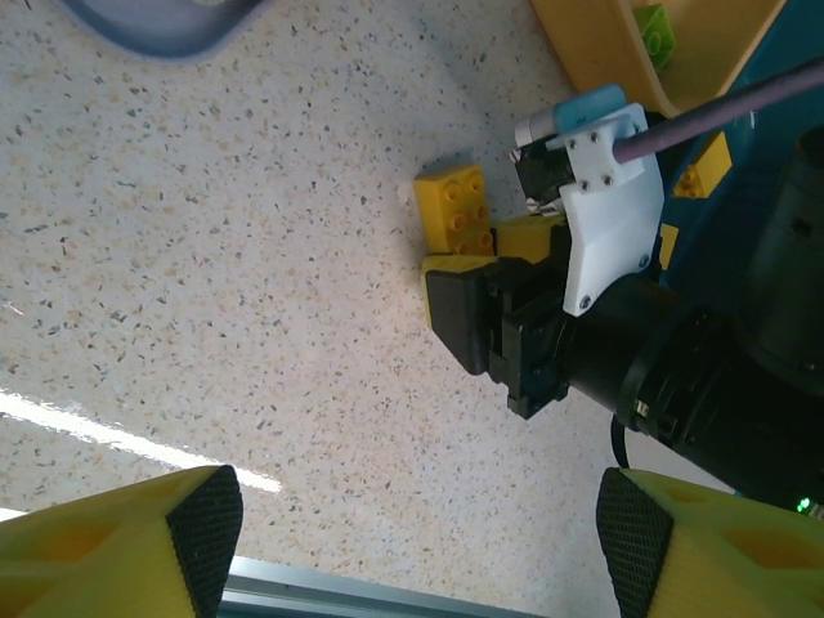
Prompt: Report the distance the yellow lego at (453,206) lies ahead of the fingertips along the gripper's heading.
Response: Around 19.1 cm.

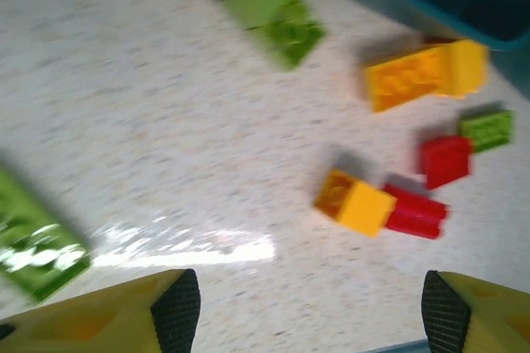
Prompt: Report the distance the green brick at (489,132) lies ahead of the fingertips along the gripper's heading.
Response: Around 23.6 cm.

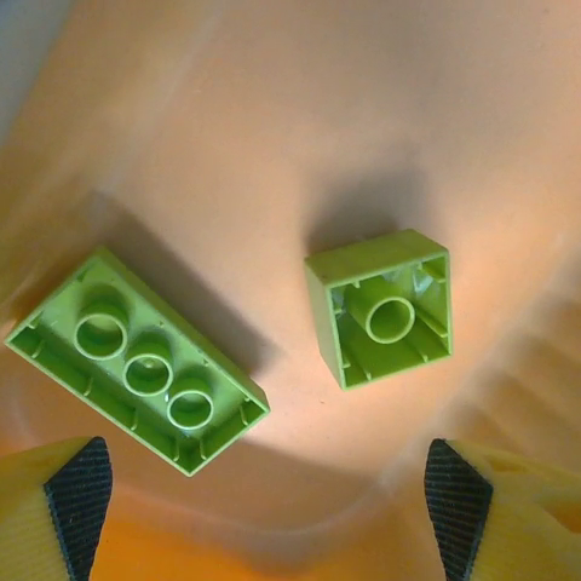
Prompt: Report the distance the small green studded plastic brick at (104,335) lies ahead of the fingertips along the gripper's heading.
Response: Around 3.2 cm.

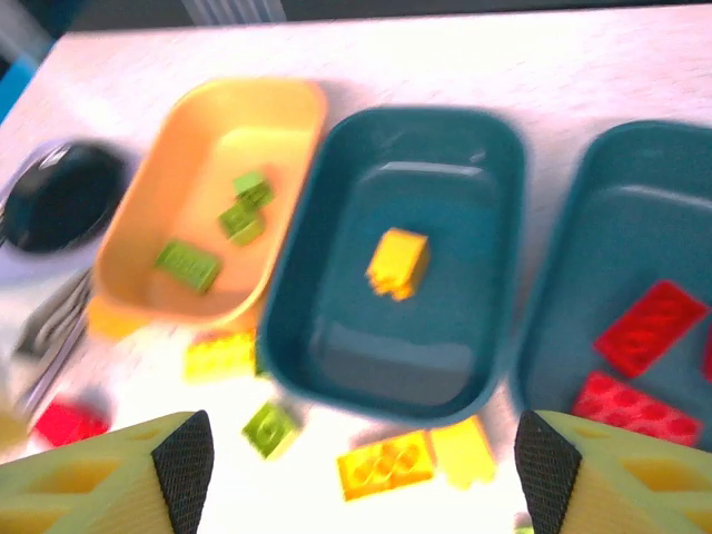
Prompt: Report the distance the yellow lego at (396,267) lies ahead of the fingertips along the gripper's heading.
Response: Around 23.0 cm.

